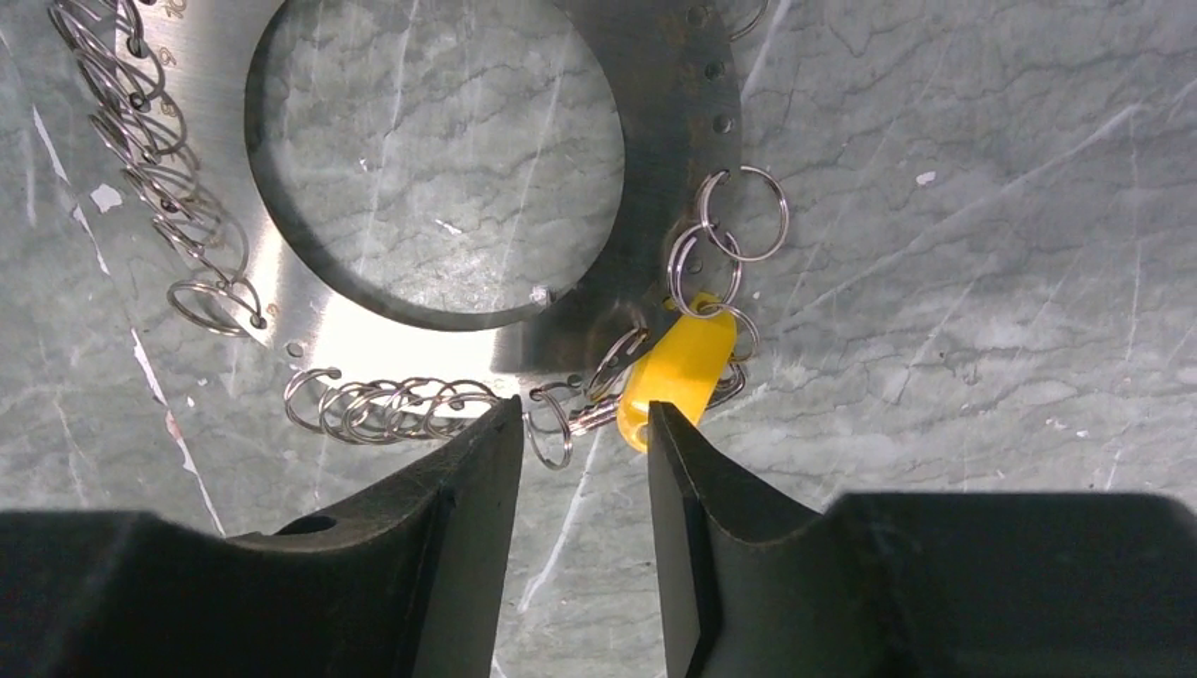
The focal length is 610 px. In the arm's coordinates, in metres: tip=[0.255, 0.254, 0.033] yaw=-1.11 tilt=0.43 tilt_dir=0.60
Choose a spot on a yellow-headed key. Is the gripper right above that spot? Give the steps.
Yellow-headed key: pixel (679, 370)
Where the gripper would land: (594, 366)
Offset right in the picture ≈ 0.024 m
Offset up in the picture ≈ 0.007 m
Picture right, in the arm's axes = (cos(yaw), sin(yaw)) = (cos(-1.11), sin(-1.11)) = (0.445, -0.896)
Picture up, in the arm's axes = (-sin(yaw), cos(yaw)) = (0.896, 0.445)
Move = offset right × picture right + offset up × picture up = 0.024 × (0.445, -0.896) + 0.007 × (0.896, 0.445) = (0.017, -0.018) m
Goal = tip + move = (0.255, 0.254) + (0.017, -0.018) = (0.272, 0.236) m
Distance to move = √(0.017² + (-0.018)²) = 0.025 m
Lined up (within 0.02 m)? 0.025 ≥ 0.02, so no
